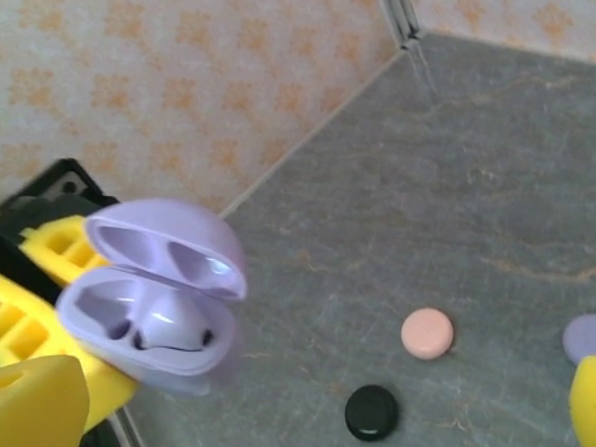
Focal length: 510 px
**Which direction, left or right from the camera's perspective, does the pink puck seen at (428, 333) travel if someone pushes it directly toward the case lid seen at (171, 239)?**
Left.

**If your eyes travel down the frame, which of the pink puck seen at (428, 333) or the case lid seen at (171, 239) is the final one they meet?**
The pink puck.

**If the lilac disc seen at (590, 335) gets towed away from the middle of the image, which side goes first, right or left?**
Right.

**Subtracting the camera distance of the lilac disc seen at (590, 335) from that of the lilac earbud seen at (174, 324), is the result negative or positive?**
Negative.

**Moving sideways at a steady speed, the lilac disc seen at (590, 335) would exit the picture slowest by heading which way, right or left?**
Left.

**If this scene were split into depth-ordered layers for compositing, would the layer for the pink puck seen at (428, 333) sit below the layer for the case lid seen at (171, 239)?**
Yes.

